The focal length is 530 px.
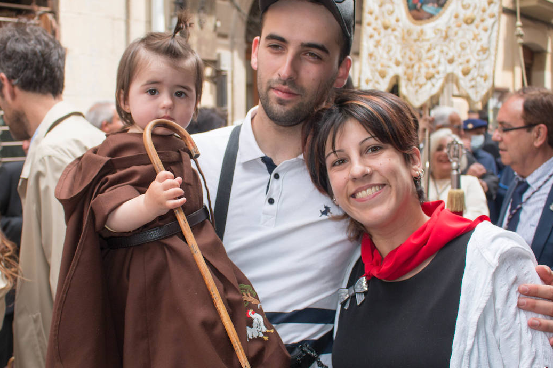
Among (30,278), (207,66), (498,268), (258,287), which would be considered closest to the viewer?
(498,268)

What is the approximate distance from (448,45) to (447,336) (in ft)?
8.95

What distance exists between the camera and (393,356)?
154cm

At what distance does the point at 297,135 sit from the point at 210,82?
5773 millimetres

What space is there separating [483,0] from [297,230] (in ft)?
8.30

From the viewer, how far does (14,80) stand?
2617 mm

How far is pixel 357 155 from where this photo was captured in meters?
1.68

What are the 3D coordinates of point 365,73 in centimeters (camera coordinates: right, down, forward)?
(70, -88, 418)

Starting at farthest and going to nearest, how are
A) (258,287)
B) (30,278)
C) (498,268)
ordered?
(30,278) > (258,287) > (498,268)

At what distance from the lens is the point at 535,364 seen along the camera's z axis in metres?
1.38

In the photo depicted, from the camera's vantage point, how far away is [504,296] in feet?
4.66

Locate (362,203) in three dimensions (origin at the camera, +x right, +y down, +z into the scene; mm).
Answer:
(267, 60, 1654)

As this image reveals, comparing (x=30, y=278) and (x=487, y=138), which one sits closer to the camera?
(x=30, y=278)

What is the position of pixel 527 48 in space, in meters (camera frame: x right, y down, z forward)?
(6.39, -3.45, 13.66)

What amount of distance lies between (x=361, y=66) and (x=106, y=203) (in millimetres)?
3112

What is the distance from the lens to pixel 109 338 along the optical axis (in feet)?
5.09

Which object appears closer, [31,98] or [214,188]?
[214,188]

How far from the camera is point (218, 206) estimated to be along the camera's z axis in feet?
6.19

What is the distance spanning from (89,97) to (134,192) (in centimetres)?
495

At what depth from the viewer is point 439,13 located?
149 inches

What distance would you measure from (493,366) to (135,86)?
4.85 ft

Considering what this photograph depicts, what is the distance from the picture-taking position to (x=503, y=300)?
1.42m

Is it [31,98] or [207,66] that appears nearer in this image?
[31,98]
